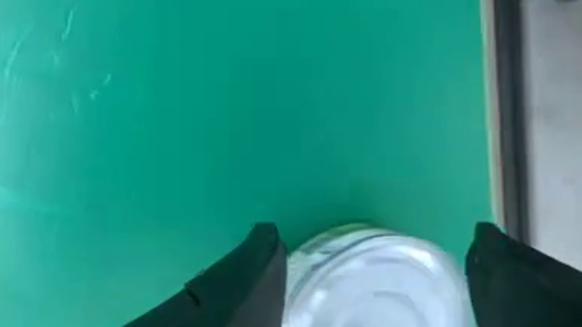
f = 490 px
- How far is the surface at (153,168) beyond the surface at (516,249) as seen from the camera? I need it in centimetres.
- 9.3 cm
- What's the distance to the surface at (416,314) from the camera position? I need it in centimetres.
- 17.4 cm
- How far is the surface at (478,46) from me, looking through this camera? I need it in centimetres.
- 21.5 cm
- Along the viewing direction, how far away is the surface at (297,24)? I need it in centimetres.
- 19.0 cm
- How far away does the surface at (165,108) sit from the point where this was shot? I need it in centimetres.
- 17.8 cm
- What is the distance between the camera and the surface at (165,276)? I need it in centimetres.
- 18.0 cm
